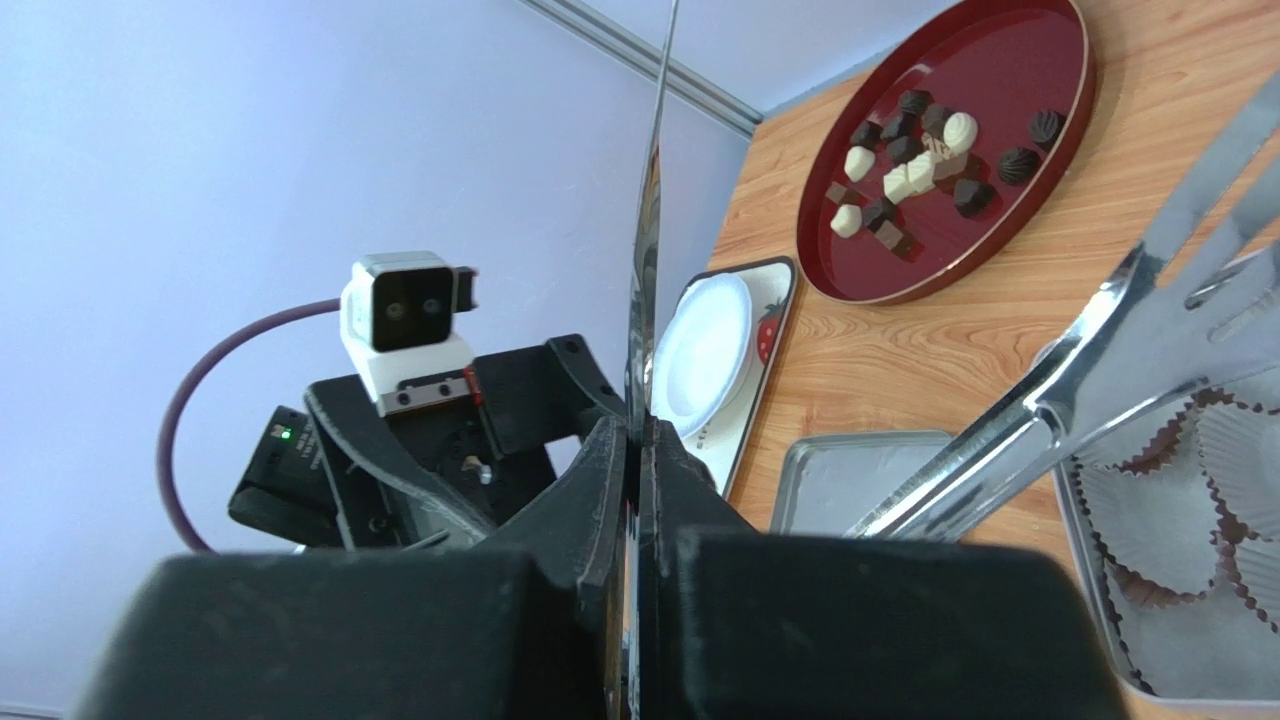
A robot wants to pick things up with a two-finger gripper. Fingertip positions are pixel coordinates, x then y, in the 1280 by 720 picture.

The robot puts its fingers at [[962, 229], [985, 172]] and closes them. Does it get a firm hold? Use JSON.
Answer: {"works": true}

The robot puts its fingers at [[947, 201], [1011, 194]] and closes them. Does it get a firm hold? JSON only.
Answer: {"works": true}

